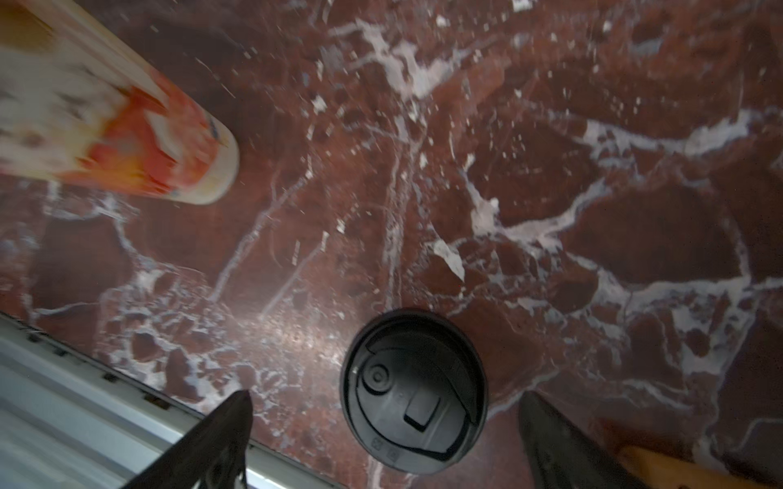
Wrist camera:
the loose black lid left-right relation to gripper: Right
the loose black lid depth estimate: 15.6 cm
